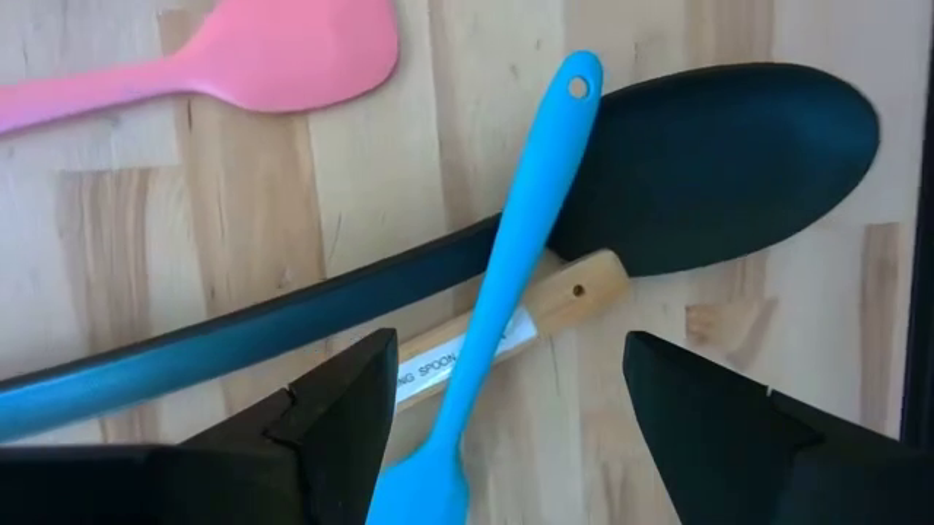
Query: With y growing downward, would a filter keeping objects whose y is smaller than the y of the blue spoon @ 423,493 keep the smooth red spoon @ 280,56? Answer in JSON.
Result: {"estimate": "yes"}
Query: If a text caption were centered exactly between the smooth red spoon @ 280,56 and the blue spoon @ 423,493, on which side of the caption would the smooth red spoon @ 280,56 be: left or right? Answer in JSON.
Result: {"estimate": "left"}
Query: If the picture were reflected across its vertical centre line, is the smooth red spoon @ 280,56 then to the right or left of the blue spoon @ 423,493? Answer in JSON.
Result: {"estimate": "right"}
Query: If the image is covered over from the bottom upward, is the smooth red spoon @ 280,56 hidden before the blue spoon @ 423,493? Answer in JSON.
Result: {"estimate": "no"}
